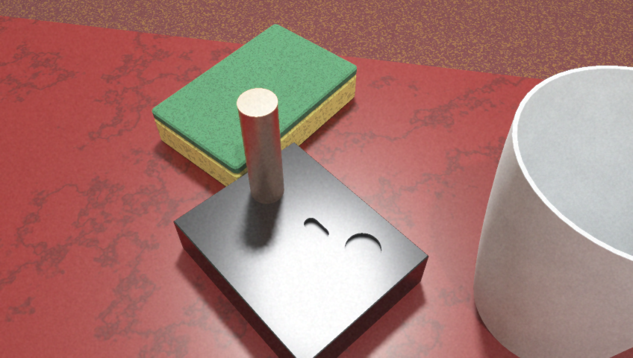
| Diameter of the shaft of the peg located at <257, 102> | 0.7 in |
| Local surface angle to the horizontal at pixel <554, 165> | 84 degrees |
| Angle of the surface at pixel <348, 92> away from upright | 0 degrees |
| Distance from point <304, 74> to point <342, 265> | 5.2 in |
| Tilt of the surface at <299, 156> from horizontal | 0 degrees |
